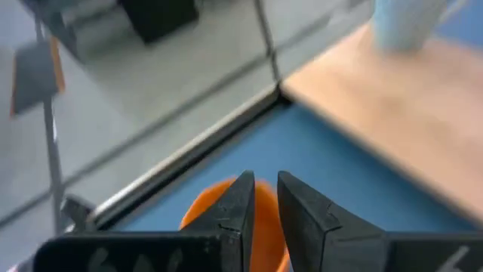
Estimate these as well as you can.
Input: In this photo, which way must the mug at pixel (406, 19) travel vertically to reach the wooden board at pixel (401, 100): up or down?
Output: down
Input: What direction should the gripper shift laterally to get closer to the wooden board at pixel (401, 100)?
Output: right
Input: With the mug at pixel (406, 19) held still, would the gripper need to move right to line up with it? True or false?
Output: true
